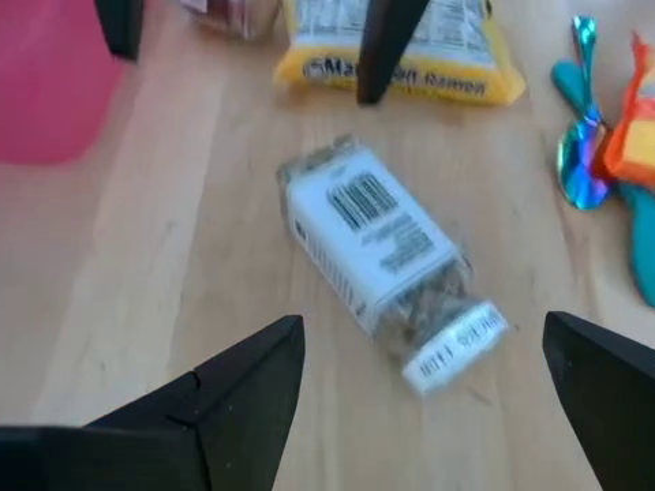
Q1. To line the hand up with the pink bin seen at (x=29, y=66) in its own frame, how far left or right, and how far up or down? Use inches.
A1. Move 5.7 in to the left and 2.5 in up.

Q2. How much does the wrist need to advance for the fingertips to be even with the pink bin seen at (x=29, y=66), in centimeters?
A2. 8.6 cm.

